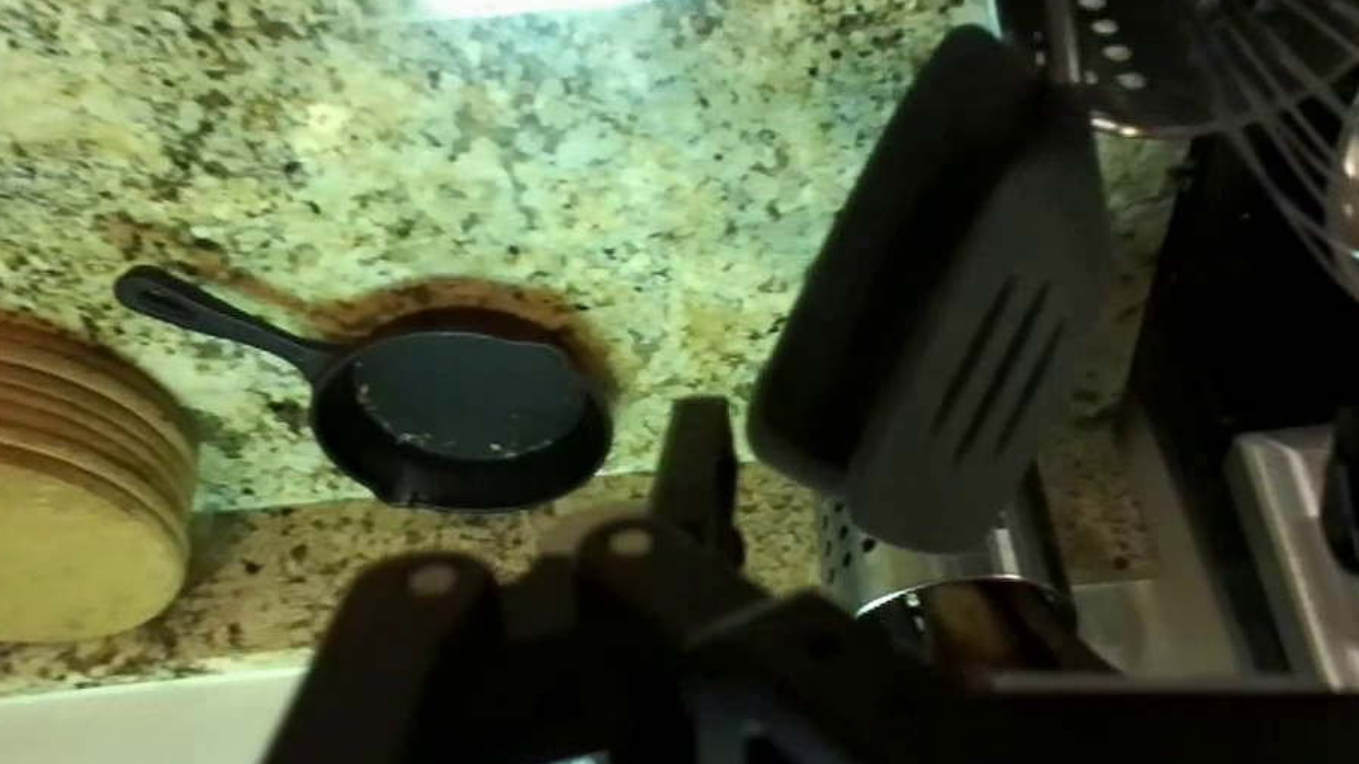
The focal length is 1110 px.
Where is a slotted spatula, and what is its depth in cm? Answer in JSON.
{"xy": [980, 375], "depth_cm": 27.4}
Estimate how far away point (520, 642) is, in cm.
11.0
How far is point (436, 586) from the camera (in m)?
0.105
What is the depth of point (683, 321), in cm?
60.3
